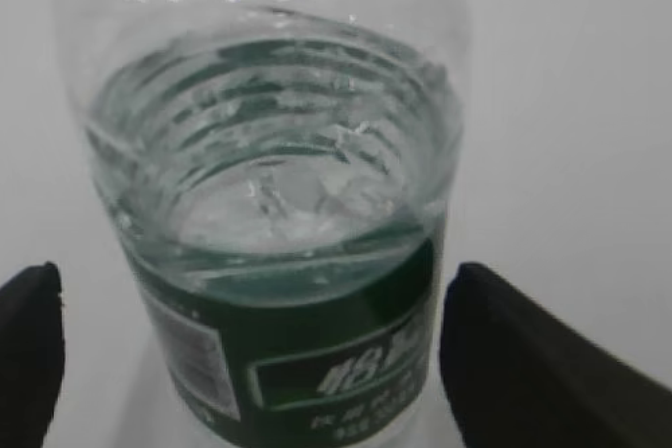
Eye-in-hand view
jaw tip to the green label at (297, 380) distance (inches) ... 0.9
